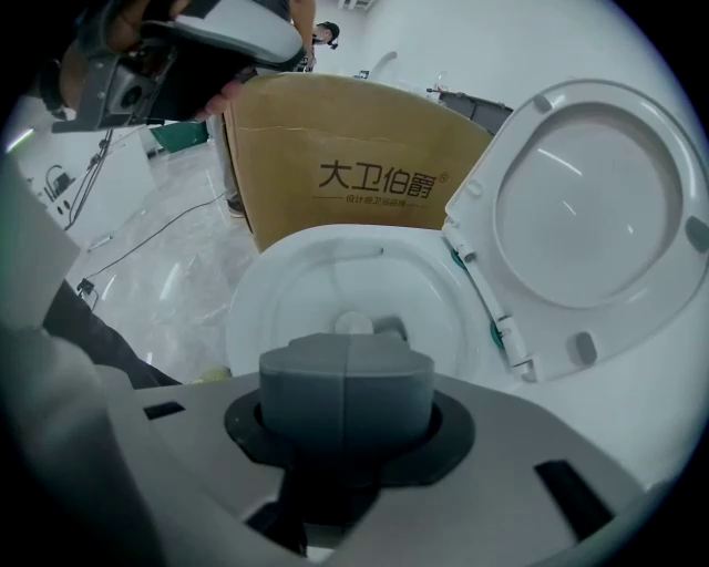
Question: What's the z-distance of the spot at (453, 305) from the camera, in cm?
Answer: 29.6 cm

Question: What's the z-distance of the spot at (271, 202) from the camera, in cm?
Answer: 40.9 cm

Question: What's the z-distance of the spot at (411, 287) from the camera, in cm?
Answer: 37.0 cm

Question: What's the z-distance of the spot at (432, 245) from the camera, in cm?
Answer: 32.9 cm

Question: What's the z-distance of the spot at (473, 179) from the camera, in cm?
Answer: 24.2 cm

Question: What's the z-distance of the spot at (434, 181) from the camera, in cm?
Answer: 43.2 cm

